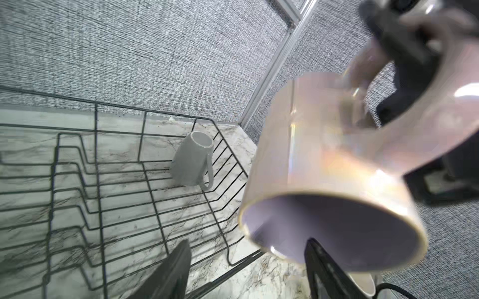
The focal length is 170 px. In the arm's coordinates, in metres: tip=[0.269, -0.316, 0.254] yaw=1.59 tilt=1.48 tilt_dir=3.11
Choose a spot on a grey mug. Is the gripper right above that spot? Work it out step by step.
Grey mug: pixel (192, 160)
Going straight down, the gripper lands at: (245, 250)
Error right in the image ≈ -0.040 m
Error up in the image ≈ 0.239 m
Image right, in the arm's axes = (cos(yaw), sin(yaw)) = (cos(1.59), sin(1.59)) = (-0.019, 1.000)
Image up, in the arm's axes = (-sin(yaw), cos(yaw)) = (-1.000, -0.019)
Move = error right * image right + error up * image up = -0.040 * (-0.019, 1.000) + 0.239 * (-1.000, -0.019) = (-0.238, -0.045) m
New position = tip + move = (0.269, -0.316) + (-0.238, -0.045) = (0.031, -0.361) m
Distance to move = sqrt((-0.238)^2 + (-0.045)^2) = 0.242 m
Lined up (within 0.02 m)? 0.242 >= 0.02, so no
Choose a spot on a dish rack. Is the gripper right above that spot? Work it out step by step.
Dish rack: pixel (97, 213)
Going straight down, the gripper lands at: (245, 250)
Error right in the image ≈ -0.145 m
Error up in the image ≈ 0.138 m
Image right, in the arm's axes = (cos(yaw), sin(yaw)) = (cos(1.59), sin(1.59)) = (-0.019, 1.000)
Image up, in the arm's axes = (-sin(yaw), cos(yaw)) = (-1.000, -0.019)
Move = error right * image right + error up * image up = -0.145 * (-0.019, 1.000) + 0.138 * (-1.000, -0.019) = (-0.135, -0.148) m
New position = tip + move = (0.269, -0.316) + (-0.135, -0.148) = (0.134, -0.464) m
Distance to move = sqrt((-0.135)^2 + (-0.148)^2) = 0.200 m
Lined up (within 0.02 m)? 0.200 >= 0.02, so no
